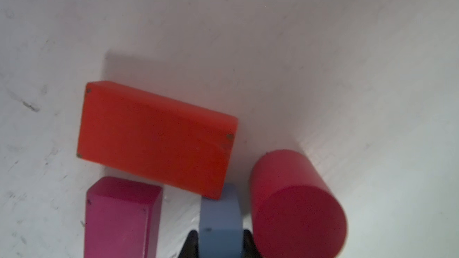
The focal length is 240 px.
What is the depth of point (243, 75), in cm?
9.6
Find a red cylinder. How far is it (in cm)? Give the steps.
Location: (295, 209)
Edge pixels: (253, 239), (327, 187)
Size in the image = sqrt((327 - 253)**2 + (239 - 187)**2) = 90 px
Physical size ~ 2.8 cm
Distance = focal length * physical size / size in the image = 240 * 2.8 / 90 = 7.5 cm
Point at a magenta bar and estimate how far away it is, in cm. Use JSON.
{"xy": [119, 245], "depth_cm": 9.9}
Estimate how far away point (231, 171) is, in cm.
10.4
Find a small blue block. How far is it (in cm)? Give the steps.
Location: (220, 219)
Edge pixels: (198, 246), (242, 246)
Size in the image = 242 - 198 = 44 px
Physical size ~ 1.5 cm
Distance = focal length * physical size / size in the image = 240 * 1.5 / 44 = 8.2 cm
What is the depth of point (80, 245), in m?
0.118
